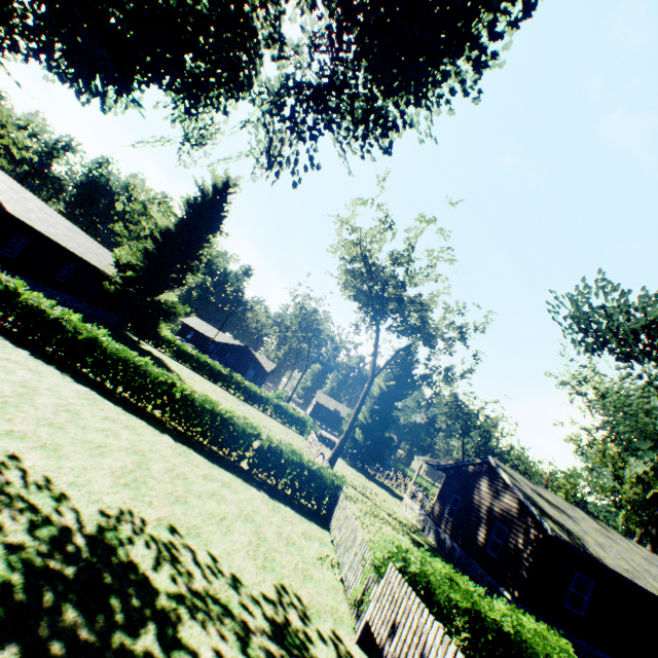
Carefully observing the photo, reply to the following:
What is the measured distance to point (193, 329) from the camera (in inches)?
2726

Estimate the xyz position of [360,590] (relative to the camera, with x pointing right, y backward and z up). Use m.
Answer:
(0.78, -8.18, -6.51)

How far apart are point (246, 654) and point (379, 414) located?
113 ft

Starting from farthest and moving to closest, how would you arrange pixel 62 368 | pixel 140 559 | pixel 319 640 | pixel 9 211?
pixel 9 211, pixel 62 368, pixel 319 640, pixel 140 559

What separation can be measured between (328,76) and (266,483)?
1517cm

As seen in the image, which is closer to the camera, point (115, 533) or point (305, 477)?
point (115, 533)

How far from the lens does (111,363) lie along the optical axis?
1449 centimetres

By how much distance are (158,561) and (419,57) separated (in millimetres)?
13802

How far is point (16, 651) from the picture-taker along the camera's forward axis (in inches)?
148

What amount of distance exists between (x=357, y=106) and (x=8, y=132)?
82741mm

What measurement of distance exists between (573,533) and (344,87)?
21.1 metres

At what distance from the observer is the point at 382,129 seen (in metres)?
9.79

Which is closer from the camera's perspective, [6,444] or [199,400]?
[6,444]

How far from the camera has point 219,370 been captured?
39344 mm

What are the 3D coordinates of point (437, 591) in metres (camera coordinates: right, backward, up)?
(2.56, -7.75, -6.19)

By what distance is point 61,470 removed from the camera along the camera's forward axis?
24.0ft

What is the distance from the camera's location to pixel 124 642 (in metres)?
4.54

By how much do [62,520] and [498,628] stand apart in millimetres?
9697

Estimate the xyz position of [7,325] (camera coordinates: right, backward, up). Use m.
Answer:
(-13.84, -14.17, 0.16)

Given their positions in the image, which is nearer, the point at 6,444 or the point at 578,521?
the point at 6,444

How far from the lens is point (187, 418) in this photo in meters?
14.3

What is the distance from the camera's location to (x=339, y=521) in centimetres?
1245

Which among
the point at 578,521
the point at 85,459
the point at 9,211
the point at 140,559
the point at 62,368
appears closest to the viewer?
the point at 140,559
